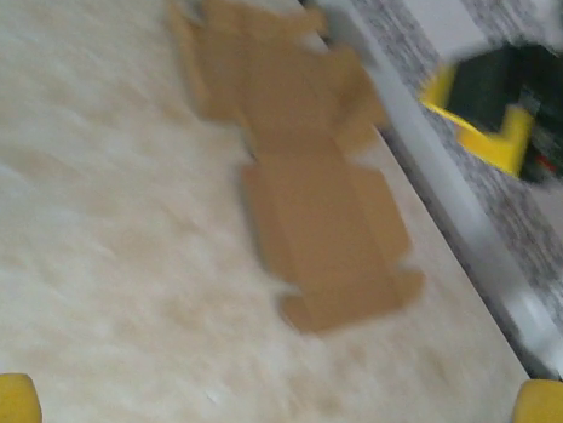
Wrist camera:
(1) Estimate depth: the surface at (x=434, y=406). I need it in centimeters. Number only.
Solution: 51.4
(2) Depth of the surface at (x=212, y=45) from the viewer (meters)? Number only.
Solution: 0.587
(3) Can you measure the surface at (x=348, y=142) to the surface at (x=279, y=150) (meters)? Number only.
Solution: 0.120
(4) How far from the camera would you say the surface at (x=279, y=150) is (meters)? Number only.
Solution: 0.558
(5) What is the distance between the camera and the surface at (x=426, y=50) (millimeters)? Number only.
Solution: 726
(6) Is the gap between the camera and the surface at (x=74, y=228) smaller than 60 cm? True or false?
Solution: true
